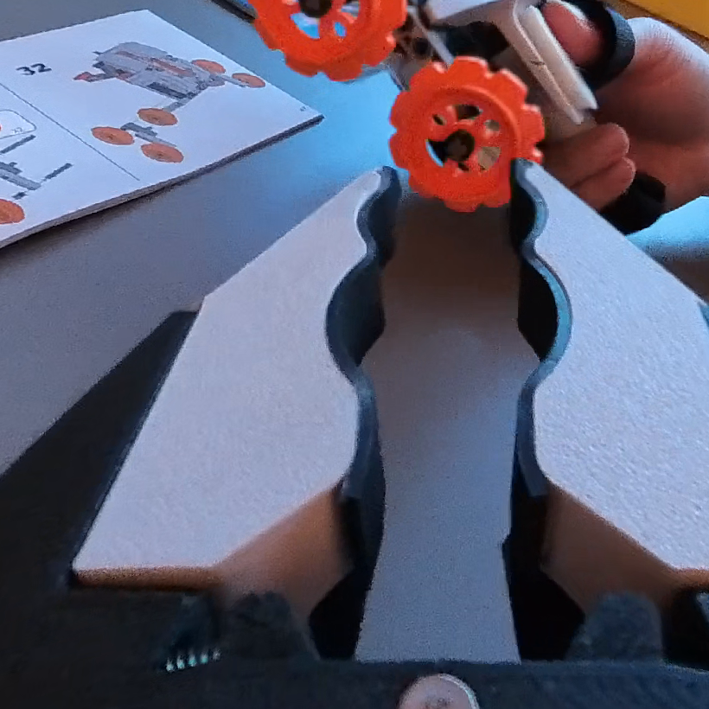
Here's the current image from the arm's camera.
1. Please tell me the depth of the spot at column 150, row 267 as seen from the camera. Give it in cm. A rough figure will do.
25cm
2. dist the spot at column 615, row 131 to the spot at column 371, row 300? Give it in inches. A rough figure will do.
7in
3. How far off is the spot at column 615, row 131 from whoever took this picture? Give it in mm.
246mm
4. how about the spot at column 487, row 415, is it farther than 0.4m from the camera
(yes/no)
no
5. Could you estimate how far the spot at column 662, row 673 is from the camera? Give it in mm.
55mm
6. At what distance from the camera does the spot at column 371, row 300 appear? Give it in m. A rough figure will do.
0.11m
